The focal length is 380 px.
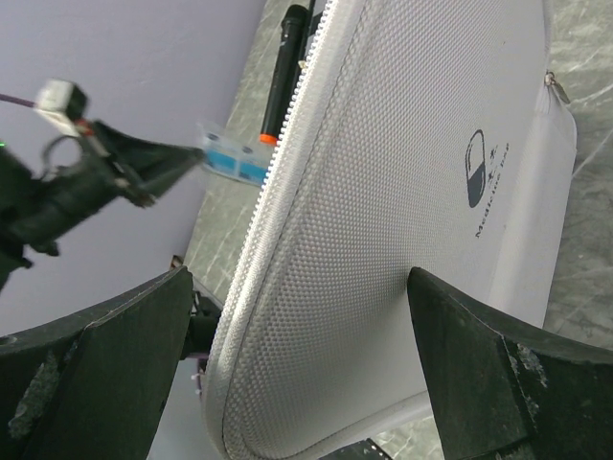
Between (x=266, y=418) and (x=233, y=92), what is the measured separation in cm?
86.0

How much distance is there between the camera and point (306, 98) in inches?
3.81

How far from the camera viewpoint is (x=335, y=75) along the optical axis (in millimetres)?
97

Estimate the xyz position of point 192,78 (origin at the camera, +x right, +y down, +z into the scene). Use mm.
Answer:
(-261, -322, 803)

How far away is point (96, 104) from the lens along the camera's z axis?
707 millimetres

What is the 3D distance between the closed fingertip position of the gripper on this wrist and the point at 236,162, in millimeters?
352

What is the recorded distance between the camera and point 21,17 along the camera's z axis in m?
0.614

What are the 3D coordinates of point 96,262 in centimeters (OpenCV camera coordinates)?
(-45.5, 7.1, 78.0)

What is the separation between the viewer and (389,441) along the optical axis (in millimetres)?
390

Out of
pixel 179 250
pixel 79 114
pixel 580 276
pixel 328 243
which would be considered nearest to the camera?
pixel 328 243

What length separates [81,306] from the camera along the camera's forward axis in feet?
2.573

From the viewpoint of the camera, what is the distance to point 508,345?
0.241 feet

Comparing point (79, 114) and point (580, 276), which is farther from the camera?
point (79, 114)

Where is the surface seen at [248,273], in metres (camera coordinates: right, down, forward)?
(-0.017, 0.012, 0.099)

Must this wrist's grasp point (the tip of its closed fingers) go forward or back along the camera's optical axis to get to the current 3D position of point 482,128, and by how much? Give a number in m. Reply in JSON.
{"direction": "forward", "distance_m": 0.019}

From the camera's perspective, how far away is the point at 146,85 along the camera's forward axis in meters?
0.752

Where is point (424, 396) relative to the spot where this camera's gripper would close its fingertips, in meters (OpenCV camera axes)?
(0.057, 0.059, 0.024)

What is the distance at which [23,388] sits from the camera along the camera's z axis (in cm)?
6.3

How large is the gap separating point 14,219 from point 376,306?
408mm

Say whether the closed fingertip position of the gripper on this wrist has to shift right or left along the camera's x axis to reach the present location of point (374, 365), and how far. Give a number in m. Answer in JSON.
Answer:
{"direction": "right", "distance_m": 0.028}

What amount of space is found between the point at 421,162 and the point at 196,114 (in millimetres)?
790

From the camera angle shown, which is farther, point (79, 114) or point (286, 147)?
point (79, 114)

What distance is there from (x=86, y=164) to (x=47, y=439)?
393 millimetres

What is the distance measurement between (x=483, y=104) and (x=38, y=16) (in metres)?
0.769

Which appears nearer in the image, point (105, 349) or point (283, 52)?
point (105, 349)

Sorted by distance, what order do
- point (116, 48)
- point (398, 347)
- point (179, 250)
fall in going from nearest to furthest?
point (398, 347) < point (116, 48) < point (179, 250)

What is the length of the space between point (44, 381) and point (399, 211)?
10.4 cm
